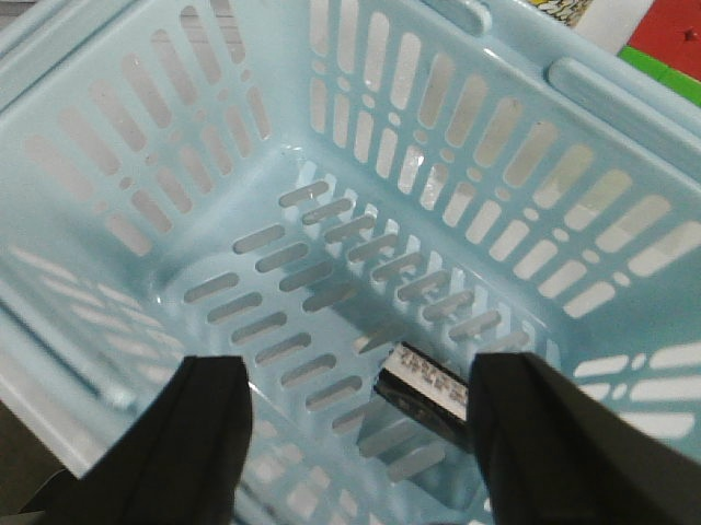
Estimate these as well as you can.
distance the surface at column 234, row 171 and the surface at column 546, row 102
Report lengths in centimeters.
21.5 cm

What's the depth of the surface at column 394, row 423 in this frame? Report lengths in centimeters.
33.6 cm

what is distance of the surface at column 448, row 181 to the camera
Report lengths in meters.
0.322 m

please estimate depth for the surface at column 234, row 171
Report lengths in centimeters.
37.3 cm

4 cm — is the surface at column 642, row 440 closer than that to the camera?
No

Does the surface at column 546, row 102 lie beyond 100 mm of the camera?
Yes

